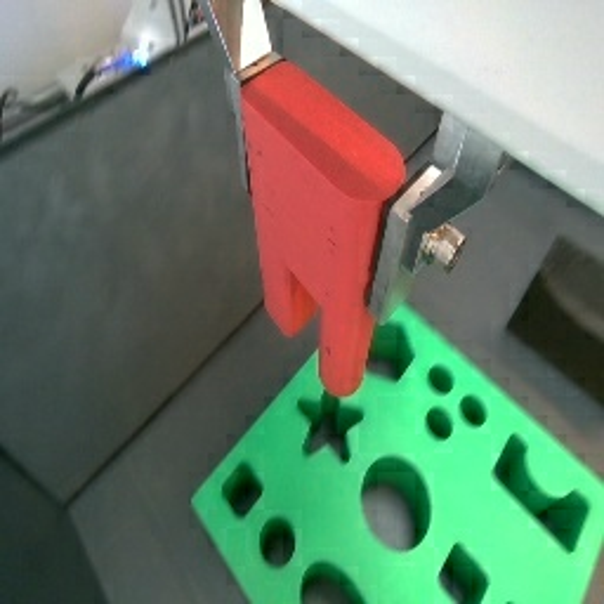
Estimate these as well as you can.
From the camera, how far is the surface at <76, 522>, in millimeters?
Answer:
321 millimeters.
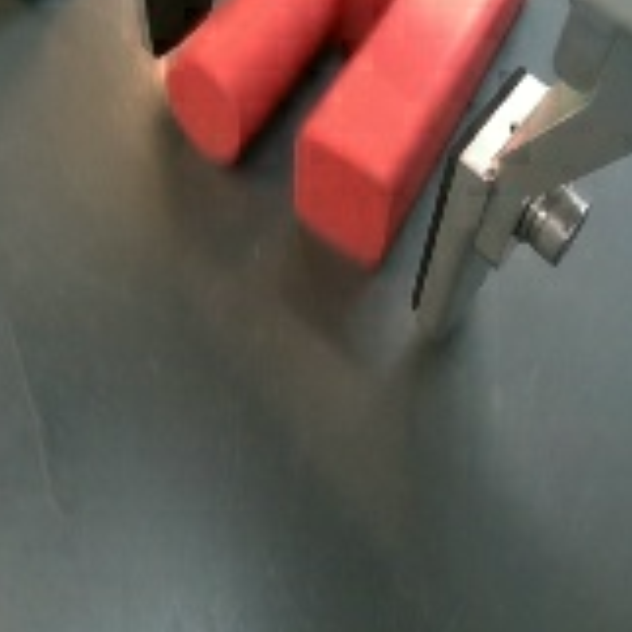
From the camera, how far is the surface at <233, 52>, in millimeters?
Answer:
142 millimeters.
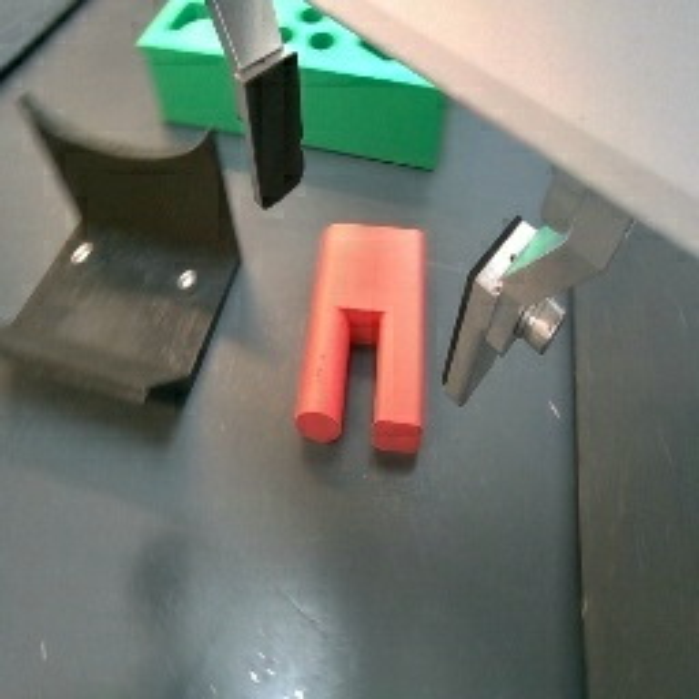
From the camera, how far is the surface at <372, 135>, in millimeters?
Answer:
314 millimeters.
